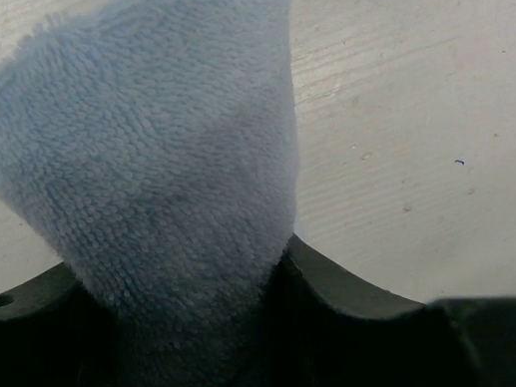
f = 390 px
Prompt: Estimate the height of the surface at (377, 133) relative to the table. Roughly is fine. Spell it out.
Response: zero centimetres

